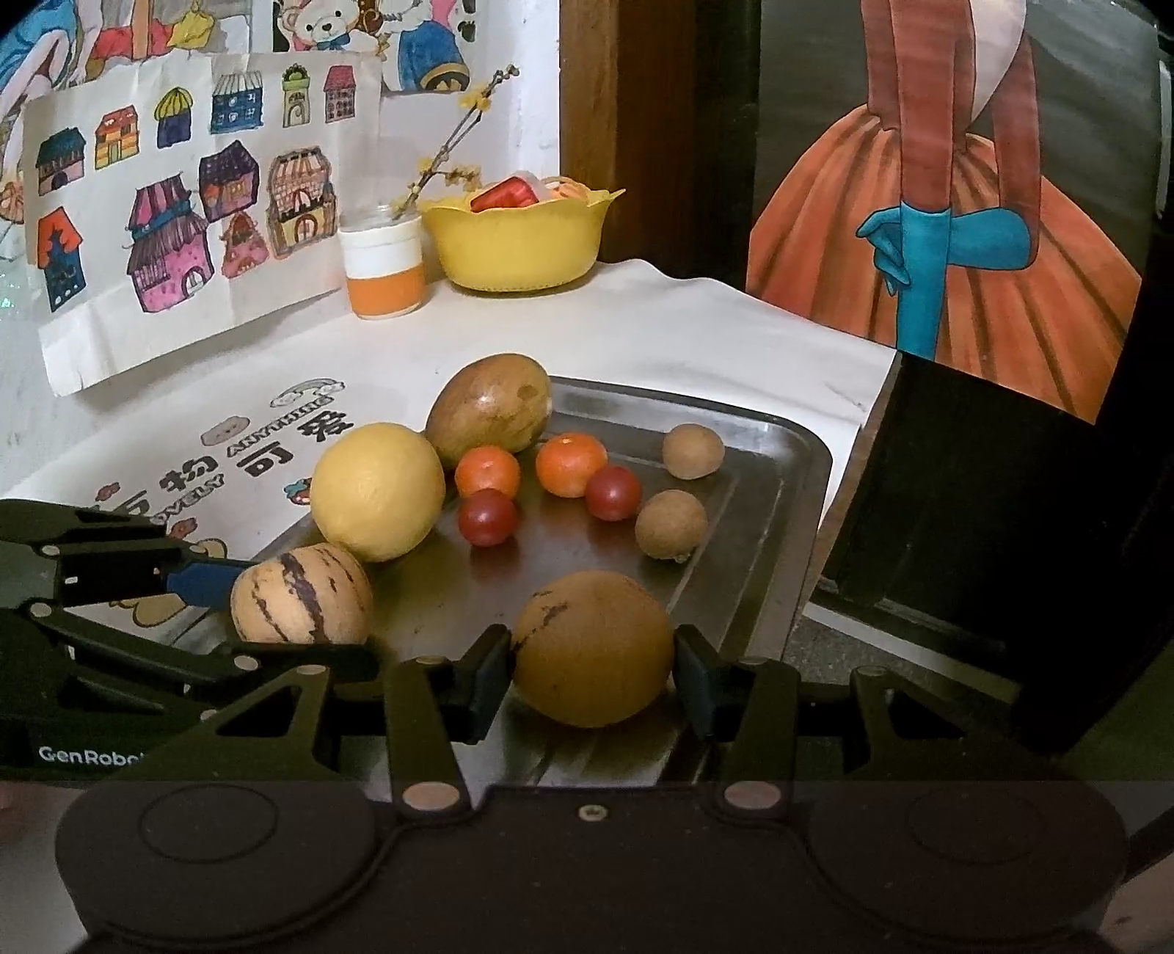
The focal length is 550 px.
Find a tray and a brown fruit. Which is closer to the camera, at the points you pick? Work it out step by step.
Tray: pixel (739, 588), depth: about 20.3 cm
Brown fruit: pixel (593, 641), depth: about 12.6 cm
Comparison: 12.6 < 20.3
Answer: brown fruit
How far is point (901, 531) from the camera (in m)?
0.841
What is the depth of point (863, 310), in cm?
68.8
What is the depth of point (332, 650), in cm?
14.9
